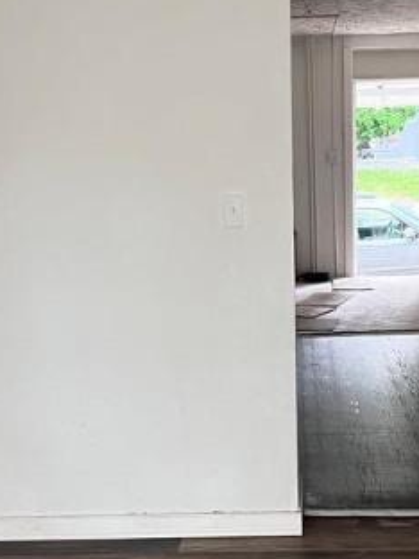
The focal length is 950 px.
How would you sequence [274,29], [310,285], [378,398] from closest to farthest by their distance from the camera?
[274,29] < [378,398] < [310,285]

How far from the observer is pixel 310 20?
9300 mm

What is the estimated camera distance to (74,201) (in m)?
3.62

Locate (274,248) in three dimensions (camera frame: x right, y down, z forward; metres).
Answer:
(0.24, -0.11, 3.57)

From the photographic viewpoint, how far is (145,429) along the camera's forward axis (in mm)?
3687

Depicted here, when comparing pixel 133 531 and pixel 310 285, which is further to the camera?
pixel 310 285

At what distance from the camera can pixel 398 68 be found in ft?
36.9

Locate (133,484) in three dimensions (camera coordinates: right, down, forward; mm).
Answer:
(-299, 805, 3725)

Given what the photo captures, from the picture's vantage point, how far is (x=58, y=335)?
368 centimetres

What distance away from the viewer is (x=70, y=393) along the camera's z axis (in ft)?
12.1

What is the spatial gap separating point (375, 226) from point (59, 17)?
890cm

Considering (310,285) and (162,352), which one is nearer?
(162,352)

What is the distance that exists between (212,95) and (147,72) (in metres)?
0.24

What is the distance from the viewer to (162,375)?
3657 mm

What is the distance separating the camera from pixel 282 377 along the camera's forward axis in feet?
11.9

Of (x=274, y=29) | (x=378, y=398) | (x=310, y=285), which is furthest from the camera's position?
(x=310, y=285)

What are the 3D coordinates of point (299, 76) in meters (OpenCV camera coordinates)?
(1.04, -2.29, 11.14)

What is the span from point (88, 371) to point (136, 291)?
36cm

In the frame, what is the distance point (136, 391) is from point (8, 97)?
1156 millimetres

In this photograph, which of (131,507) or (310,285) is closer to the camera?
(131,507)

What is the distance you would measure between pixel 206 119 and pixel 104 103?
0.37 m

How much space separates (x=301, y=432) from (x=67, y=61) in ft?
7.58

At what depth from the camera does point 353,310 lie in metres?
9.05
